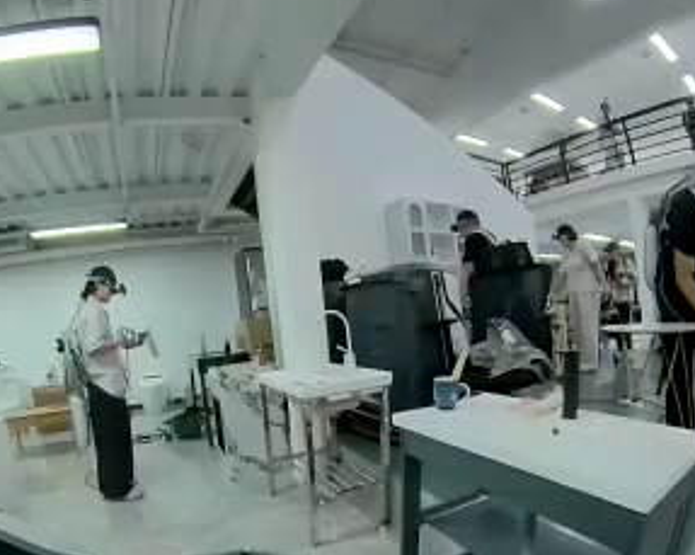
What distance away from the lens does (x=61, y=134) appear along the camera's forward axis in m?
2.562

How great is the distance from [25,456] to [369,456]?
12.004 feet

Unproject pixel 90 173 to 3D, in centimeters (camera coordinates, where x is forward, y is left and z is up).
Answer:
(331.2, 256.4, 123.9)

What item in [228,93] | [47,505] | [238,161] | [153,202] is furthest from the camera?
[153,202]

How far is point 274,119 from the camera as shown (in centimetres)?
252.7

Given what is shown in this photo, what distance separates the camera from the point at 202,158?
12.283 ft

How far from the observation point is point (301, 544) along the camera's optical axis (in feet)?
4.845

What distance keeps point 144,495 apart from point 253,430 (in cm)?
92.4

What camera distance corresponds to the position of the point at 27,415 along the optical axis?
3157 millimetres

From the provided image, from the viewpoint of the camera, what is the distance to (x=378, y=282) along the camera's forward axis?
2.234m

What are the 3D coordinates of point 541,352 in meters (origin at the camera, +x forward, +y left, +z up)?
(1.822, -0.994, -0.335)

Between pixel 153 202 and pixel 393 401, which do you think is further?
pixel 153 202

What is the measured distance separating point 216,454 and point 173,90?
2.954 m

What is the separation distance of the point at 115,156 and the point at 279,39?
208.3 centimetres

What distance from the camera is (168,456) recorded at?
2639 mm

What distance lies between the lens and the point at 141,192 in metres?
3.904

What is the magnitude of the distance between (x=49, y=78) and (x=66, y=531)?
2.959 m

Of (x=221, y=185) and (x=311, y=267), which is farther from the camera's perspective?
(x=221, y=185)

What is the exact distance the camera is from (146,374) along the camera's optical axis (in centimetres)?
431.5

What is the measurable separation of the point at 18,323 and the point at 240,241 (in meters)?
3.407

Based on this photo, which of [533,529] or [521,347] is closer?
[533,529]

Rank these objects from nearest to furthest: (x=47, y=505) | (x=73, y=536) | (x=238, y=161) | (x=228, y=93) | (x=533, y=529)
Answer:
(x=533, y=529), (x=73, y=536), (x=47, y=505), (x=228, y=93), (x=238, y=161)

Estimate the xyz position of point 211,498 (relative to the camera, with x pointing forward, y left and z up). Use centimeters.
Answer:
(193.9, 83.4, -139.5)
